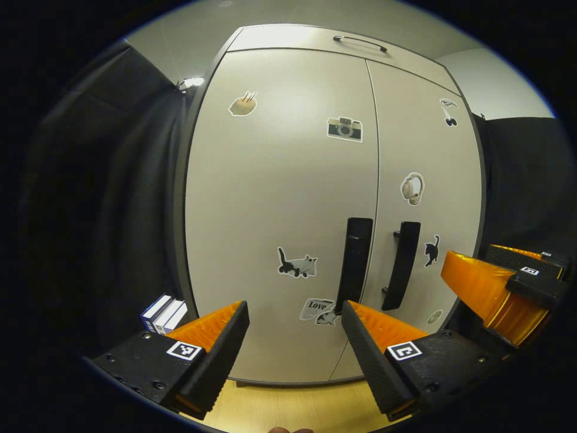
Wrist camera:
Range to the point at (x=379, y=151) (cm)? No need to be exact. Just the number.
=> 22
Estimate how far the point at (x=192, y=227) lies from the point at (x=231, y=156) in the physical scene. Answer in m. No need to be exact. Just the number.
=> 0.11
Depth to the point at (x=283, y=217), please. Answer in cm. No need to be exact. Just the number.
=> 22
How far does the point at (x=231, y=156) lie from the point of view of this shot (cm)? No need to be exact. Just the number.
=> 21
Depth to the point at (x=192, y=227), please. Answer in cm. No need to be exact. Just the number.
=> 22
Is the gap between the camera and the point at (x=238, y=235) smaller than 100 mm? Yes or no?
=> no
